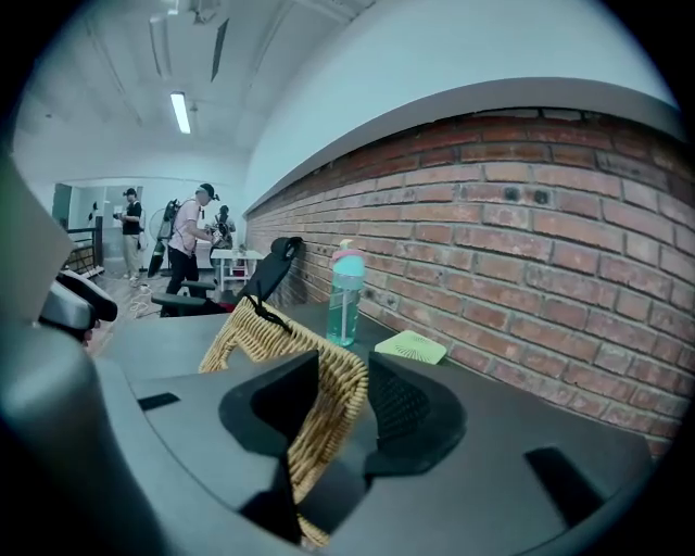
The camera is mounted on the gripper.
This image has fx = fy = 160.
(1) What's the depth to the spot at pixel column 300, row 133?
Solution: Looks like 83.0 cm.
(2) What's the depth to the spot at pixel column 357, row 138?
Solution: Looks like 51.4 cm.
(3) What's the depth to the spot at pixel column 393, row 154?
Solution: Looks like 50.6 cm.
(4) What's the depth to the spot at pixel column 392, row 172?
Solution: Looks like 51.8 cm.
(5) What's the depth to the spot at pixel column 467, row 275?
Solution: Looks like 36.1 cm.
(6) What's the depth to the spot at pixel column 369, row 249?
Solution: Looks like 61.6 cm.
